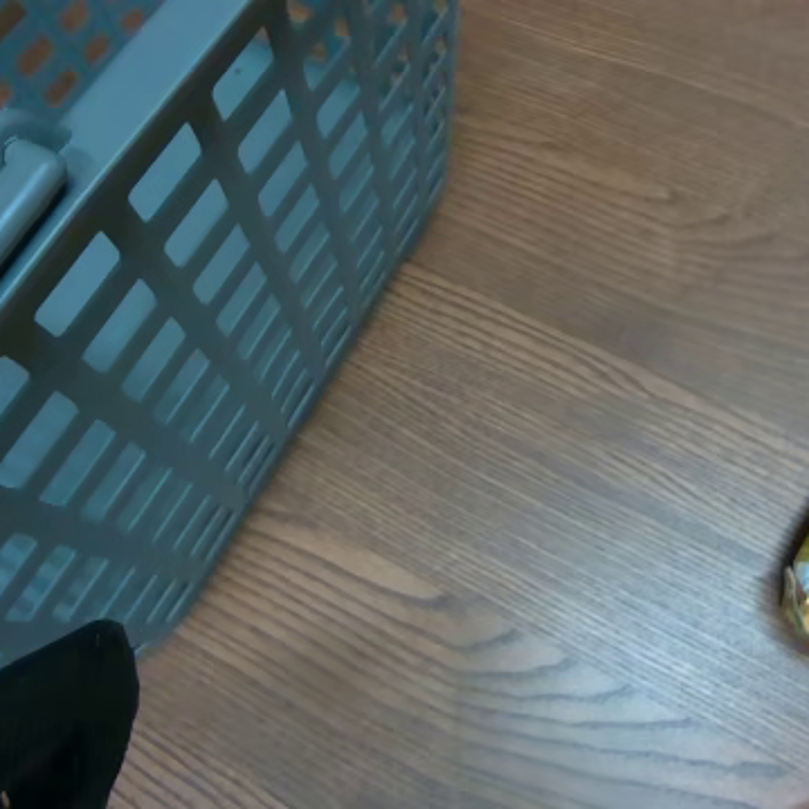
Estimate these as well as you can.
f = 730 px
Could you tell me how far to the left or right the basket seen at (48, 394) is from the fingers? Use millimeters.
Left 116 millimeters

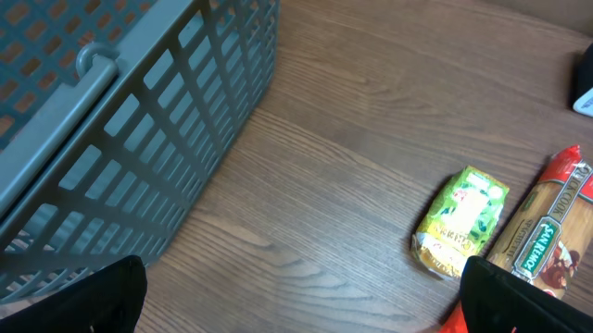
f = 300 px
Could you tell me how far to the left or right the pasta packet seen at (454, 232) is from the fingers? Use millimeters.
Right 180 millimeters

